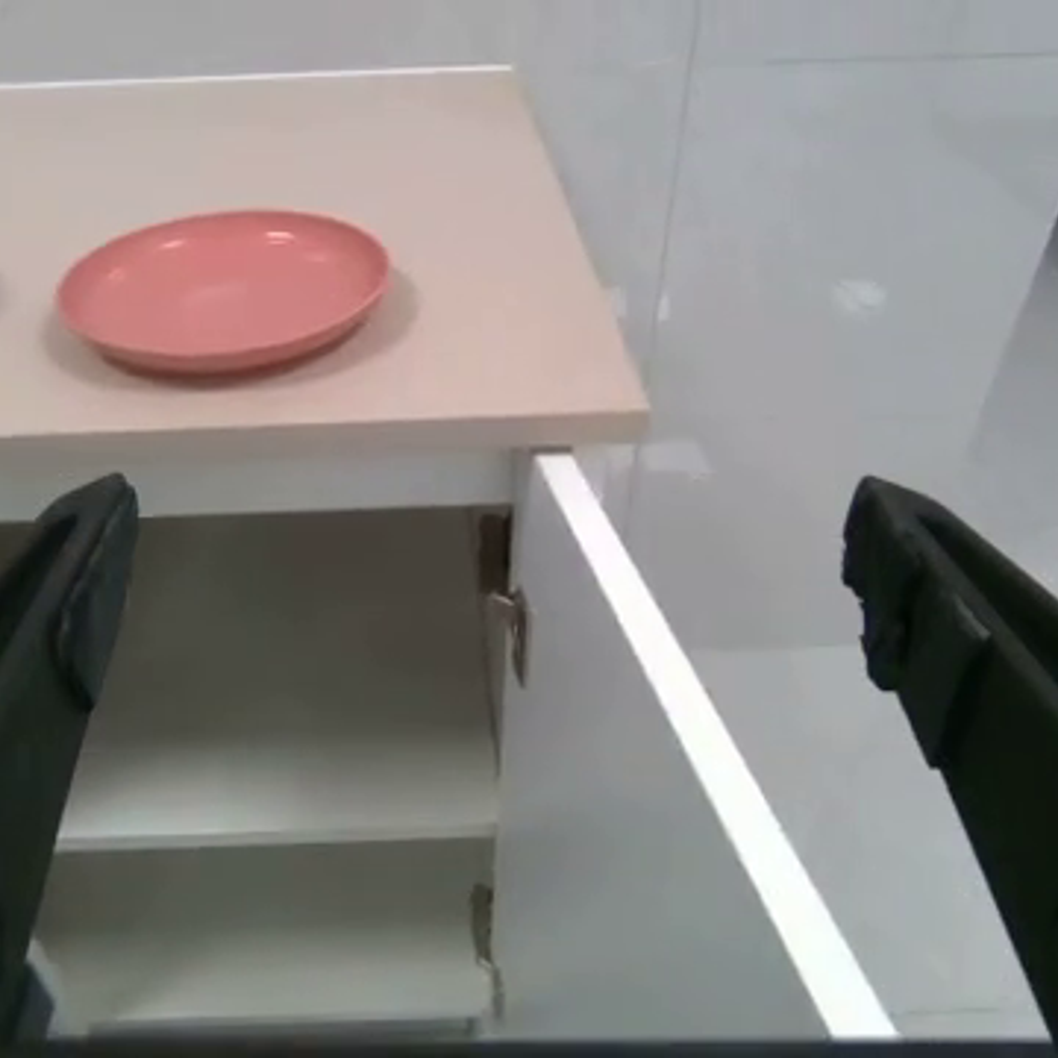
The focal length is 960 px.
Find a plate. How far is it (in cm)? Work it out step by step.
Pixel: (221, 292)
Opposite edges: (60, 309), (387, 276)
Size in the image = sqrt((387 - 60)^2 + (309 - 276)^2) = 329 px
Real size ≈ 16.5 cm
Distance from the camera = focal length * real size / size in the image = 960 * 16.5 / 329 = 48.1 cm
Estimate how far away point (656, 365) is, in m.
1.08
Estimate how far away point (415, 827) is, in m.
0.68
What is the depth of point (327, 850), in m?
0.93
